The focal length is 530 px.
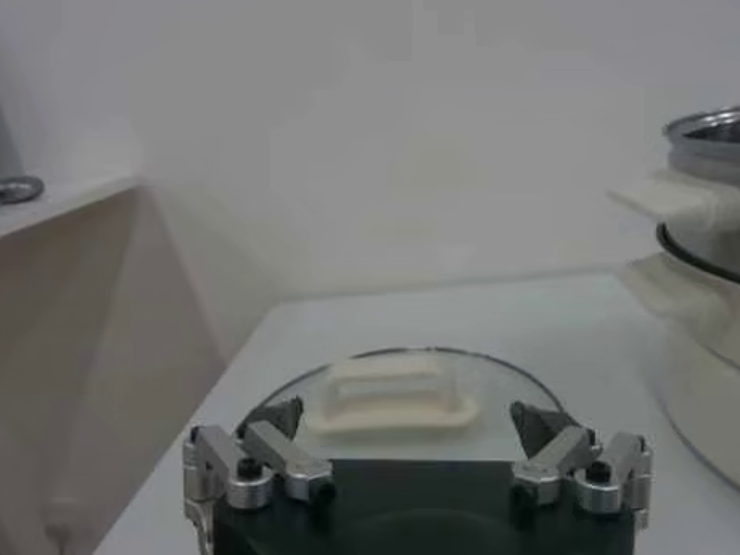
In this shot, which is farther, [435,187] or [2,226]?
[435,187]

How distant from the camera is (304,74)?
66.6 centimetres

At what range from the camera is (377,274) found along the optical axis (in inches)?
28.71

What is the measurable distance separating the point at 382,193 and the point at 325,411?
34.9cm

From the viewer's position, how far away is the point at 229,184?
0.723 meters

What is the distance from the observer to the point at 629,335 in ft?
1.712

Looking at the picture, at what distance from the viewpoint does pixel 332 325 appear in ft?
2.145

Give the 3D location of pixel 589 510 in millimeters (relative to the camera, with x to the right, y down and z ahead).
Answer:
(60, 63, 140)

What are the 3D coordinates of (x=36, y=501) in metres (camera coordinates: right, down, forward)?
(-0.599, 0.401, 0.957)

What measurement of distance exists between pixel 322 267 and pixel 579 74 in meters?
0.404

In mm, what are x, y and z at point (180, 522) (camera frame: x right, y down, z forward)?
(-136, 176, 382)

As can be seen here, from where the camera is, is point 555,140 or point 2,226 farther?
point 555,140

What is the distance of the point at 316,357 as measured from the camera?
1.899ft

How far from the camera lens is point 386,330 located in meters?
0.616

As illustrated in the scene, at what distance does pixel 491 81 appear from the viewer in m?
0.637

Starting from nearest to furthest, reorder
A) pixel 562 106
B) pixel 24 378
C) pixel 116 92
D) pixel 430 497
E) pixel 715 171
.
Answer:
pixel 430 497 → pixel 715 171 → pixel 562 106 → pixel 116 92 → pixel 24 378

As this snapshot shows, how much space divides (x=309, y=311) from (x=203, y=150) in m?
0.256

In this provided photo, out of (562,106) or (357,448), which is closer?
(357,448)

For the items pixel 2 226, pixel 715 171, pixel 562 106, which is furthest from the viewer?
pixel 562 106

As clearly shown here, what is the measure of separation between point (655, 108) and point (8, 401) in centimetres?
106.1

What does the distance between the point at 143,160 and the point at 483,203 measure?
46.0 centimetres

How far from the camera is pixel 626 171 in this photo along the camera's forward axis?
0.645 m

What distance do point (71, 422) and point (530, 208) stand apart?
0.803 m
